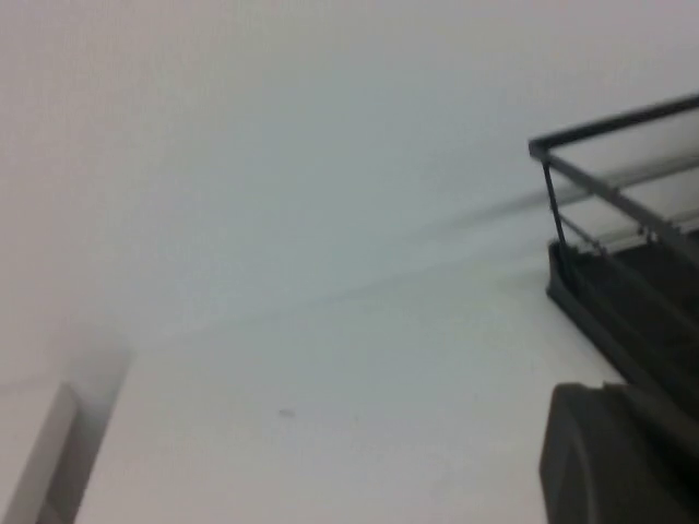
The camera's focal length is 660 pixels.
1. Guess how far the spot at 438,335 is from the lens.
52.4 cm
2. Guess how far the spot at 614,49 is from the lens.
52.6 cm
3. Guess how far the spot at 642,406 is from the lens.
10.1 cm
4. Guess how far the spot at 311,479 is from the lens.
41.3 cm
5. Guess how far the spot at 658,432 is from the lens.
9.2 cm
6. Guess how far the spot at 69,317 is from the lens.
59.0 cm
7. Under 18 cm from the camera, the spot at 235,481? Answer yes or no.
no
